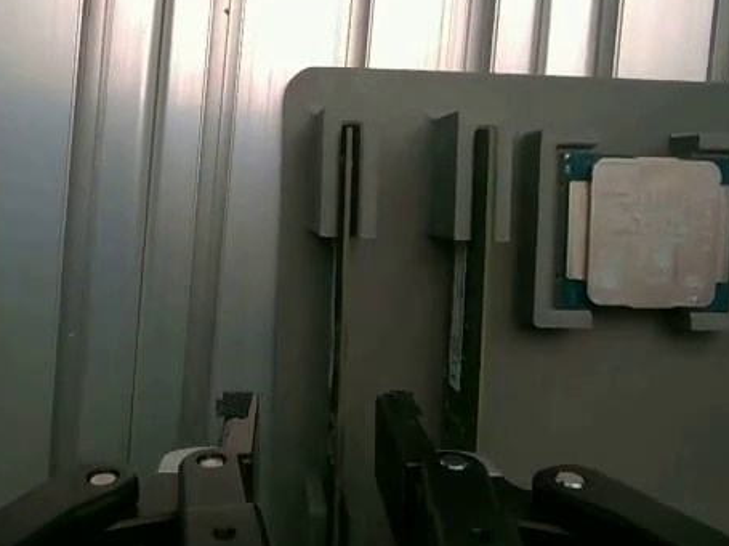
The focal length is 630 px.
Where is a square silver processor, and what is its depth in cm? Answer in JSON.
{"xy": [660, 210], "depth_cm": 18.1}
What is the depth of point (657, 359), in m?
0.195
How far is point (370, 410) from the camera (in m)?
0.190
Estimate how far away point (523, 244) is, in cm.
18.9
